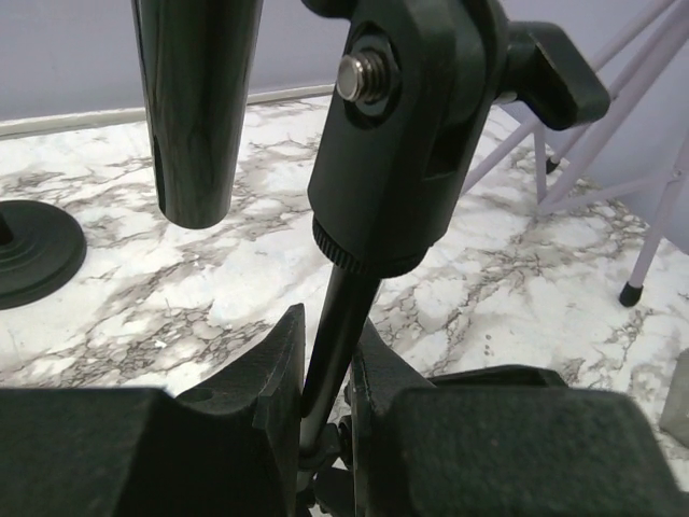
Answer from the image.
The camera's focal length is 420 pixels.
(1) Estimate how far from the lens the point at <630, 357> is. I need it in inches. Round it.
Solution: around 17 inches
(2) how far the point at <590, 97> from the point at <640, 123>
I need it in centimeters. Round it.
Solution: around 66 centimeters
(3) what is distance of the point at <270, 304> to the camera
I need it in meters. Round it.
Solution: around 0.38 meters
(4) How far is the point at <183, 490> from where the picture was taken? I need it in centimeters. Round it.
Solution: around 3 centimeters
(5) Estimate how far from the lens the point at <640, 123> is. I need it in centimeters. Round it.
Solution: around 58 centimeters
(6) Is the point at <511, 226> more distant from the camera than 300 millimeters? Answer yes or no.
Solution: yes
